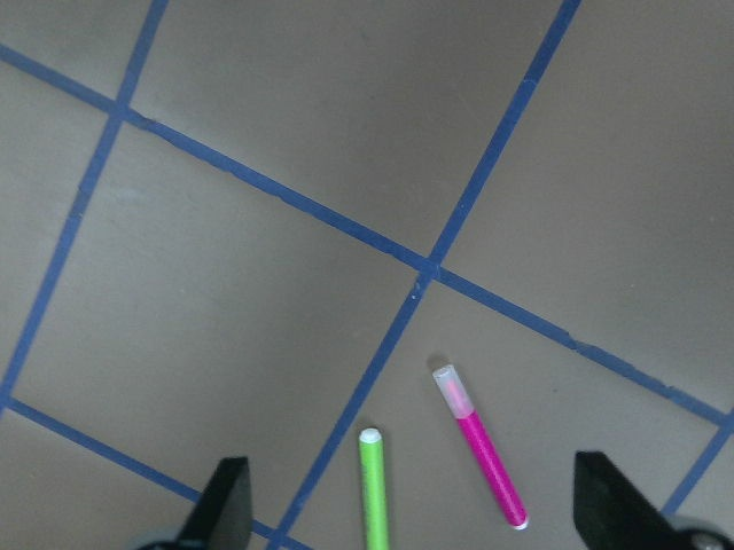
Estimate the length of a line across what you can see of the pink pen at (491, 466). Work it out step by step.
Real size: about 13.6 cm
Edge pixels: (441, 367), (523, 528)
Size in pixels = sqrt((523 - 441)^2 + (528 - 367)^2) = 181 px
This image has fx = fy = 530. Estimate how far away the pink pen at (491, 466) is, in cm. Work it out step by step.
Distance from the camera = focal length * real size / size in pixels = 530 * 13.6 / 181 = 39.8 cm
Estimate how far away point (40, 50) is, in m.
0.356
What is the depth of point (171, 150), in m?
0.362
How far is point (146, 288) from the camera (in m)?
0.381
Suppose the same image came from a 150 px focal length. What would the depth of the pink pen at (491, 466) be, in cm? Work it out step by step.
Distance from the camera = focal length * real size / size in pixels = 150 * 13.6 / 181 = 11.3 cm
